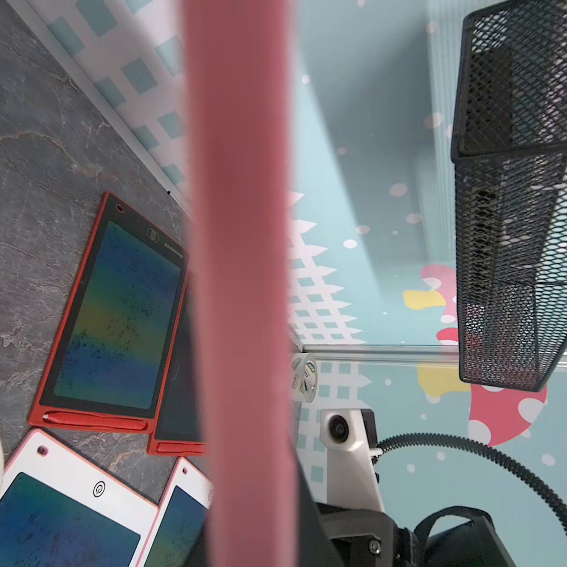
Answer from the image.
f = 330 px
(1) How long is the tablet located at <103, 375> in actual size in centimeters? A rough figure will do.
Solution: 23 cm
